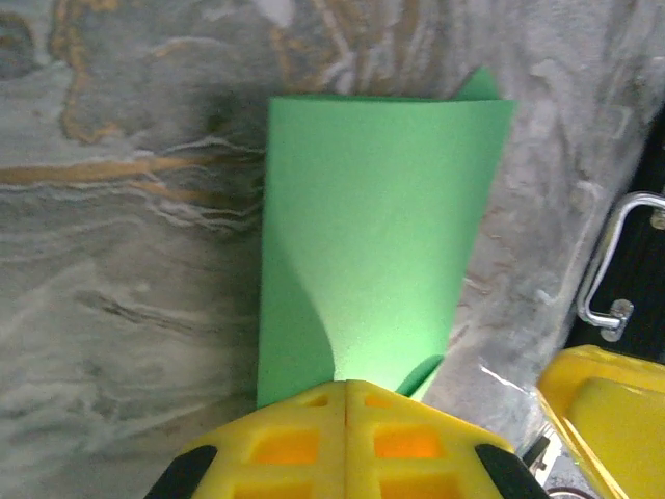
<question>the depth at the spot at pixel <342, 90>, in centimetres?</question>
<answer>7.9</answer>
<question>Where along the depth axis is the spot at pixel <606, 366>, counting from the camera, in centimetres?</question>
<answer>13.7</answer>
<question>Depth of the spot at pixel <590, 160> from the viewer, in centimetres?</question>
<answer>21.5</answer>
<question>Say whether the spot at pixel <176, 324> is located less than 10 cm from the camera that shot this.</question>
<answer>Yes</answer>
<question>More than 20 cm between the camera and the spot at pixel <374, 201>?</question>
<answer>No</answer>
